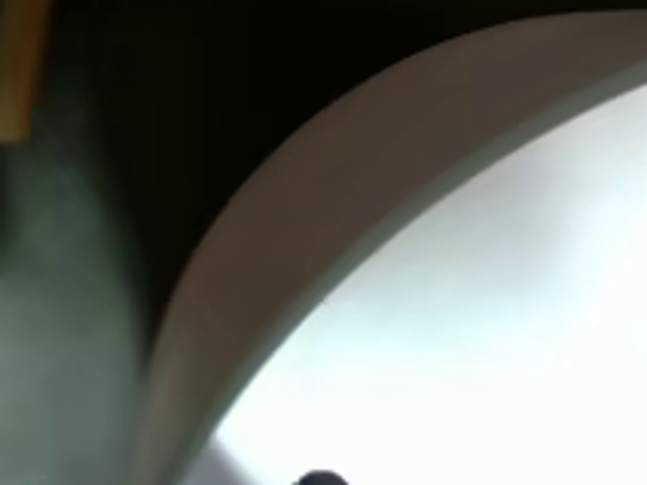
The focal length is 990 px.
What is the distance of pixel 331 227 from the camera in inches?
3.55

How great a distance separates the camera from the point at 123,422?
0.128 metres

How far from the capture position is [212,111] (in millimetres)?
113

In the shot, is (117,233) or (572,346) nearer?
(117,233)

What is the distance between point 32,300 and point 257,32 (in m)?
0.041

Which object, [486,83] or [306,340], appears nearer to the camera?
[486,83]

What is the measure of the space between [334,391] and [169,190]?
0.037m

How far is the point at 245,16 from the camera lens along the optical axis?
109mm

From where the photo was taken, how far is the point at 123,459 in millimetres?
130

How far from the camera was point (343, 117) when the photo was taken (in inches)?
4.40

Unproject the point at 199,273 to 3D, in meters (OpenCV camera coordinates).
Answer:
(-0.015, 0.003, 0.114)

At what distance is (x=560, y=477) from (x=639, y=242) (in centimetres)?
3.9

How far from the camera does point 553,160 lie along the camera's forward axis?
0.128 m

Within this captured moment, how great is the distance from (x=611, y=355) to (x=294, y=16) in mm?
68

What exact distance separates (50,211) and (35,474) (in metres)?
0.037

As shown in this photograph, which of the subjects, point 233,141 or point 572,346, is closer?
point 233,141

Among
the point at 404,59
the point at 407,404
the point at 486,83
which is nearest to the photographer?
the point at 486,83

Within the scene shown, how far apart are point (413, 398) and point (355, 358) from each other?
12mm

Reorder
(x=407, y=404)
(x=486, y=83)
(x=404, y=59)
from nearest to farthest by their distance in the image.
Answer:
(x=486, y=83)
(x=404, y=59)
(x=407, y=404)

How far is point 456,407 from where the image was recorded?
0.143 m

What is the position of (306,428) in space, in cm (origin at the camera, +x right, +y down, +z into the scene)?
(-0.3, 2.5, 13.6)

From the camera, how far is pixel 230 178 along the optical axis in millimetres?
117

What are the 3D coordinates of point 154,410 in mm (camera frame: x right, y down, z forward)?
(-20, 19, 114)
